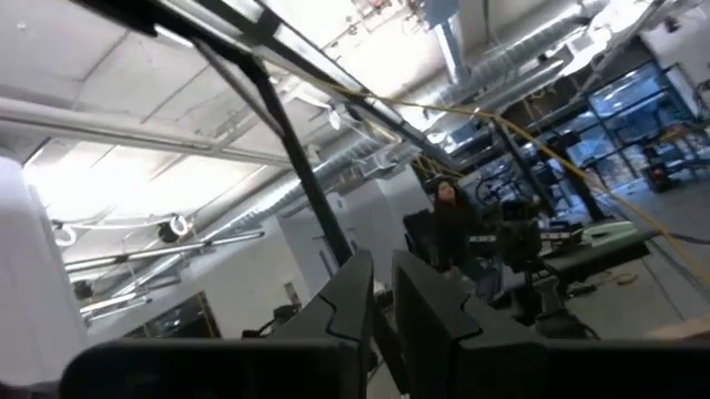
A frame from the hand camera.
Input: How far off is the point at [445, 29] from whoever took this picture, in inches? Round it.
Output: 131 in.
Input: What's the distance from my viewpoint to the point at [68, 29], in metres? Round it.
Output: 2.08 m.
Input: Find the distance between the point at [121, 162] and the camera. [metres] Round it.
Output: 3.37 m.
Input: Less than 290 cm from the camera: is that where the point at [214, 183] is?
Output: No.
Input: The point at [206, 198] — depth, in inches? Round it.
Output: 193 in.
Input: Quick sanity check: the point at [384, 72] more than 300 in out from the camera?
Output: No.
